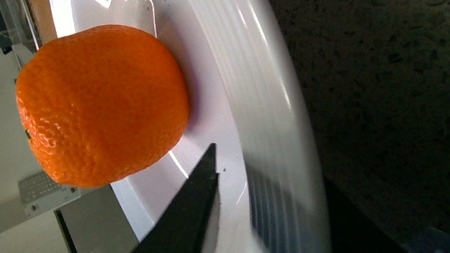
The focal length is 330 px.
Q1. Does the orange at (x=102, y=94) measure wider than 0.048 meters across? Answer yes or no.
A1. Yes.

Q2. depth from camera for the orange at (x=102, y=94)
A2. 12.4 centimeters.

